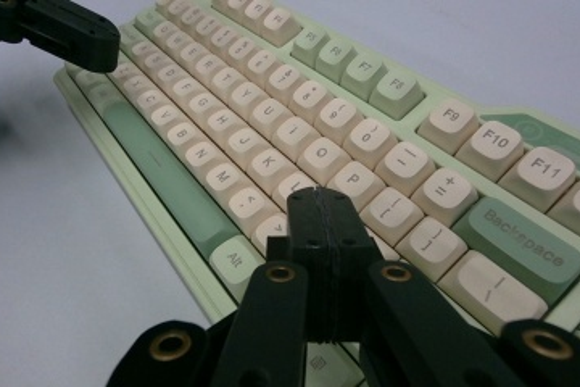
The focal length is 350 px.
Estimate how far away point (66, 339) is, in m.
0.158
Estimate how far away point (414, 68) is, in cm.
21.2
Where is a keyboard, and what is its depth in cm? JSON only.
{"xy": [248, 108], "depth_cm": 17.6}
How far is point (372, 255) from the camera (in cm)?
7.3
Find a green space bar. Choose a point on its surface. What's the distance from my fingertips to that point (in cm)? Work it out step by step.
Where the fingertips would meet: pixel (312, 213), depth ~ 11.2 cm
Green space bar: pixel (205, 223), depth ~ 14.6 cm
Ahead = object depth - fingertip depth = 14.6 - 11.2 = 3.4 cm
Right of the fingertips ~ -4.2 cm
Down from the fingertips ~ 0.6 cm
Distance = sqrt(ahead**2 + right**2 + down**2) = sqrt(3.4**2 + (-4.2)**2 + 0.6**2) = 5.4 cm
